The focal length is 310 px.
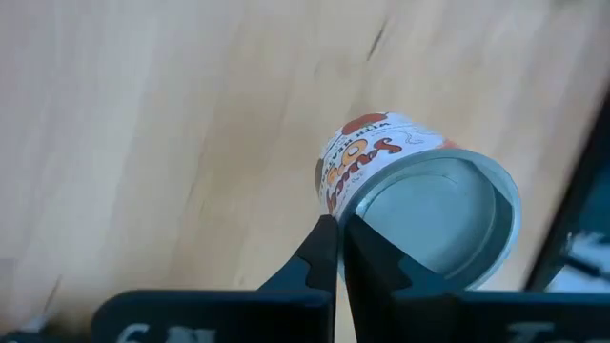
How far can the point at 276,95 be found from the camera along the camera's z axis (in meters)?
0.231

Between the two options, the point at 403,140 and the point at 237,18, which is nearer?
the point at 403,140

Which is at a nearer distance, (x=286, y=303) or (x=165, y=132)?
(x=286, y=303)

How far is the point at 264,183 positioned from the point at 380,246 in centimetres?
16.9

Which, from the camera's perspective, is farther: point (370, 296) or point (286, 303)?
point (370, 296)

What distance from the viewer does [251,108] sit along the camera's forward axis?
0.748 feet

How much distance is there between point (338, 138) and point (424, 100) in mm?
155

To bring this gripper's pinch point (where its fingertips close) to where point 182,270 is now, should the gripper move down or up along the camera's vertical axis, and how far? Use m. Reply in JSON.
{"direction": "down", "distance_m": 0.054}

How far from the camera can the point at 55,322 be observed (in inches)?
8.71

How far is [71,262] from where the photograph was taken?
0.217m

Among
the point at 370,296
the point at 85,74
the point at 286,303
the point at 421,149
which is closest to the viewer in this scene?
the point at 286,303

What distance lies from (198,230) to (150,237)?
0.035 m

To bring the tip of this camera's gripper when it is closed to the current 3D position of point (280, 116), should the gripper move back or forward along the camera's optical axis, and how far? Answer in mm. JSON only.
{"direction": "forward", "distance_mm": 124}

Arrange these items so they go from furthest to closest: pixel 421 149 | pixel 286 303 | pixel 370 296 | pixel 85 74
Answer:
pixel 85 74 > pixel 421 149 > pixel 370 296 > pixel 286 303

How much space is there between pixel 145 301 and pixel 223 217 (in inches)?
8.16

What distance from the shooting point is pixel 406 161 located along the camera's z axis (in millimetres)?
99

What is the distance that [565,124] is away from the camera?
0.297 meters

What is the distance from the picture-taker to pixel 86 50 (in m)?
0.199

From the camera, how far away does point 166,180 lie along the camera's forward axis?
0.223m

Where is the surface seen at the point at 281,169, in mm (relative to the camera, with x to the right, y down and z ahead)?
(-20, -4, 240)

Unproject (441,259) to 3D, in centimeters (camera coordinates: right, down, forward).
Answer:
(5.4, 3.4, 12.5)

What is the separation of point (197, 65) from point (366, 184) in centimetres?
17.1

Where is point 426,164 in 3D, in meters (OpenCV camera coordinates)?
(0.044, -0.004, 0.113)

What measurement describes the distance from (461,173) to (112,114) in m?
0.216

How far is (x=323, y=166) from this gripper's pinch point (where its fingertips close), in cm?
3.5

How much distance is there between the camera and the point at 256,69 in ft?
0.737

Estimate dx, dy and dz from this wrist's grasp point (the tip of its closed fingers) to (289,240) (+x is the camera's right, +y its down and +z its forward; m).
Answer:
(-0.025, 0.034, 0.142)
